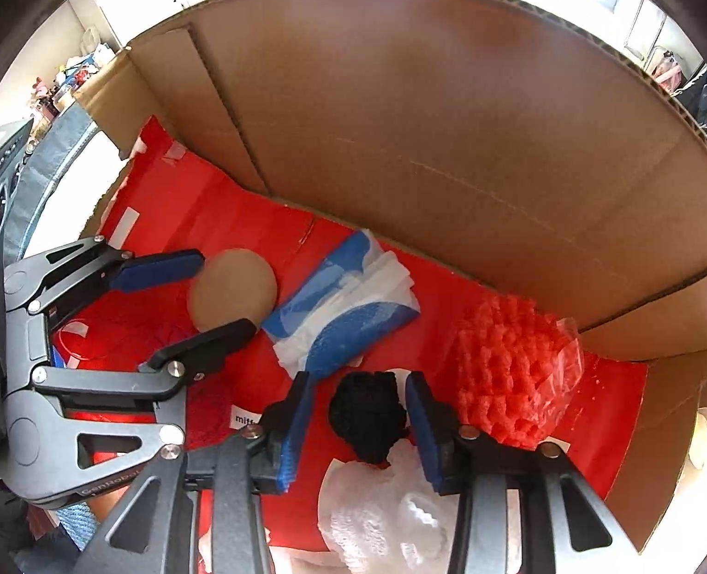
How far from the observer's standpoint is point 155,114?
11.2cm

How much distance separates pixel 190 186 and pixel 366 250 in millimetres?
122

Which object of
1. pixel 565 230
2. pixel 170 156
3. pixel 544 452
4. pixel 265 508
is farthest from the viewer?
pixel 170 156

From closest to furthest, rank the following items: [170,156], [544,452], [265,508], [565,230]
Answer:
[544,452] < [565,230] < [265,508] < [170,156]

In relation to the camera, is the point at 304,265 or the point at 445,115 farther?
the point at 304,265

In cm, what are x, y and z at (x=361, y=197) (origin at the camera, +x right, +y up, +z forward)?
(0.4, 4.4, 13.3)

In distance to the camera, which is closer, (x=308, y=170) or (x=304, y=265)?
(x=308, y=170)

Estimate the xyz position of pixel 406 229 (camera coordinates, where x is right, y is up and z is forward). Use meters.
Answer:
(0.027, 0.030, 0.141)

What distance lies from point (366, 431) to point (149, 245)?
0.537ft

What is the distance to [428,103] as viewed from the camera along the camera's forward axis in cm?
6.8

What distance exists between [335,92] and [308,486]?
0.569 ft

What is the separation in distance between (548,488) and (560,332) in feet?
0.214

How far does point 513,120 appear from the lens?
0.189ft

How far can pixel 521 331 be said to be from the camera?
0.096 meters

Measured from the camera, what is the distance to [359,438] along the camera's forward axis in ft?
0.357

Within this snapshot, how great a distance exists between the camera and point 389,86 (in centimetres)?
6.8

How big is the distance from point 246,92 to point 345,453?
172 mm

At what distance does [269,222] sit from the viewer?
170mm

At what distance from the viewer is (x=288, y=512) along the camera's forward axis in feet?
0.374

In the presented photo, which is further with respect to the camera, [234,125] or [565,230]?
[234,125]

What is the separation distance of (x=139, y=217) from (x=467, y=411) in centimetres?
20.4

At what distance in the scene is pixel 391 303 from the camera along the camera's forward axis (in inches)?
5.00

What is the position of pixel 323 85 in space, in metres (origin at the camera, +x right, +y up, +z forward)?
(-0.010, 0.068, 0.077)
